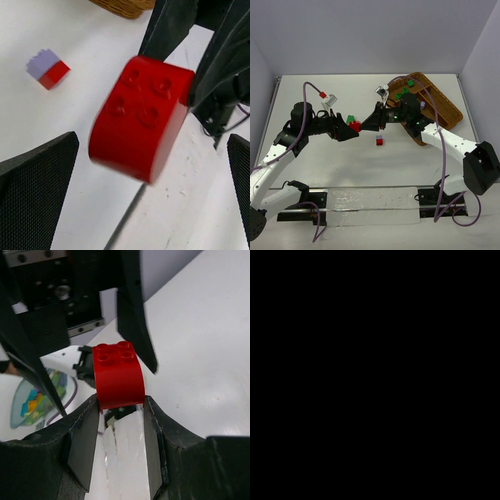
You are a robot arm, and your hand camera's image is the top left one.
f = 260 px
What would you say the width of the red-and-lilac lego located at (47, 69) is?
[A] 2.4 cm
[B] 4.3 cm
[B]
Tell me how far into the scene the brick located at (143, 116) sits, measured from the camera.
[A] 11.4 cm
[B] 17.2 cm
[A]
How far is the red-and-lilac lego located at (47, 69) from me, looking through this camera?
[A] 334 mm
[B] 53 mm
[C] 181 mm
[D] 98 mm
[A]
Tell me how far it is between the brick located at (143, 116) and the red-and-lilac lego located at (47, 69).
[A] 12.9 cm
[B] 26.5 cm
[B]
